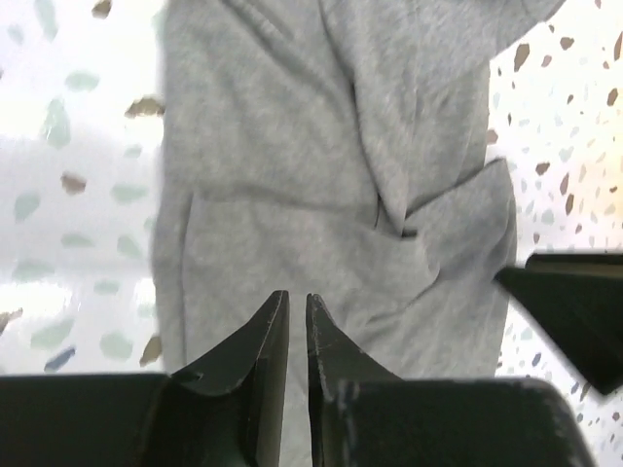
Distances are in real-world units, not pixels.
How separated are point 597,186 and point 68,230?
1.512 ft

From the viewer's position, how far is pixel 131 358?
0.216 m

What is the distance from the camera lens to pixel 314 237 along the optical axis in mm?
237

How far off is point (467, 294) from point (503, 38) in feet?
0.595

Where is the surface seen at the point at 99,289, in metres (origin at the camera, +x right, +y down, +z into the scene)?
(-0.117, 0.028, 0.201)

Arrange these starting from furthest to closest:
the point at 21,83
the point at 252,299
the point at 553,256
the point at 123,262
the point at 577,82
1. the point at 577,82
2. the point at 553,256
3. the point at 252,299
4. the point at 123,262
5. the point at 21,83

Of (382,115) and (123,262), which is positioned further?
(382,115)

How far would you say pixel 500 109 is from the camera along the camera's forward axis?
30.5 centimetres

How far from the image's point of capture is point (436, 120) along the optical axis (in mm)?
262

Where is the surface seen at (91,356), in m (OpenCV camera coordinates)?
(-0.124, 0.066, 0.206)

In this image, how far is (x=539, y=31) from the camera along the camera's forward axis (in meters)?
0.308

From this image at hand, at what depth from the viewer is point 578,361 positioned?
195 millimetres

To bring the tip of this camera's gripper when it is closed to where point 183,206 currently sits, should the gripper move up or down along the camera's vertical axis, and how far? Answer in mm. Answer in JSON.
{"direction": "up", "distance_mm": 41}

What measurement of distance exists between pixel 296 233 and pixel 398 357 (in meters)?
0.122

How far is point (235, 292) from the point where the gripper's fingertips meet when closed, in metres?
0.084

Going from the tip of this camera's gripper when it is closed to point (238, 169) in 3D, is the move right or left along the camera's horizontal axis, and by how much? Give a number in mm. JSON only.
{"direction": "left", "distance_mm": 36}

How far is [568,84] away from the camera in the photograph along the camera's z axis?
0.337 metres

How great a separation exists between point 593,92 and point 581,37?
5.4 cm

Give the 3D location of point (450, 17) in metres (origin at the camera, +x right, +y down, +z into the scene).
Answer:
(0.083, -0.137, 0.235)

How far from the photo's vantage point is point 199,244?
21.1 cm

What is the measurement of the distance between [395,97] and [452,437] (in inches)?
9.23

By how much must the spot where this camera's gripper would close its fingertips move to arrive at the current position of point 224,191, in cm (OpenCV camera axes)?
(-4.4, -5.0, 6.4)

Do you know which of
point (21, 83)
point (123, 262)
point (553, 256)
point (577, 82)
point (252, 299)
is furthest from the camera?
point (577, 82)

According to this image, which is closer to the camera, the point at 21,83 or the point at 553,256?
the point at 21,83

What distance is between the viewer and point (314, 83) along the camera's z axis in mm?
214

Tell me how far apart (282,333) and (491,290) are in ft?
0.809

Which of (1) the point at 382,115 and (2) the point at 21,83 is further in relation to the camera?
(1) the point at 382,115
